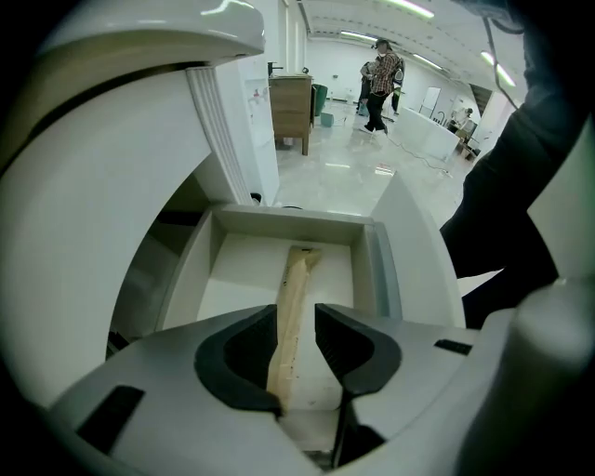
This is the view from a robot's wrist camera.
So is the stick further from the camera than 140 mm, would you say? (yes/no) Yes
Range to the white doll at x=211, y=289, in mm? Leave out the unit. Not in frame
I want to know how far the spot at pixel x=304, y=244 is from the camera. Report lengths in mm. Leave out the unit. 213
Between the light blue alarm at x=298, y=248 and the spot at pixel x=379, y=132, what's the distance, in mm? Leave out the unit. Can't see any light blue alarm
